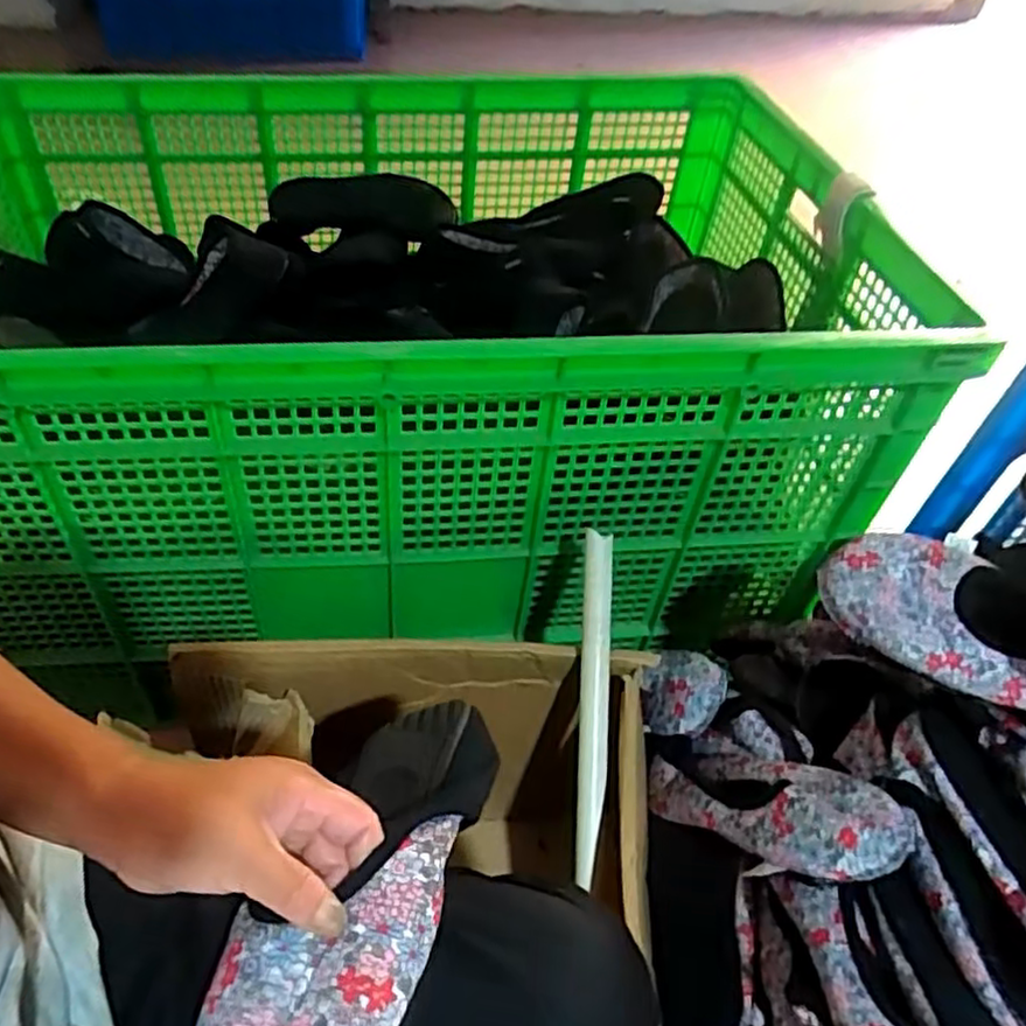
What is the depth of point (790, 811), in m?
0.599
